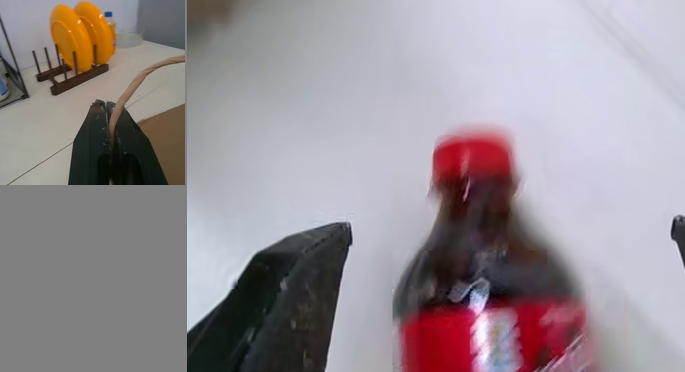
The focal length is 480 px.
### Would you say pixel (621, 51) or the little cola bottle at (488, 325) is farther from the camera?
a. the little cola bottle at (488, 325)
b. pixel (621, 51)
b

### Would you say pixel (494, 352) or pixel (306, 358) is farther from the camera?
a. pixel (306, 358)
b. pixel (494, 352)
b

### Would you say pixel (251, 265) or pixel (447, 368) is farther from the camera?
a. pixel (447, 368)
b. pixel (251, 265)
a

### Please report the distance between the lens and pixel (477, 240).
a. 0.07 metres
b. 0.27 metres
c. 0.53 metres
d. 0.14 metres
d

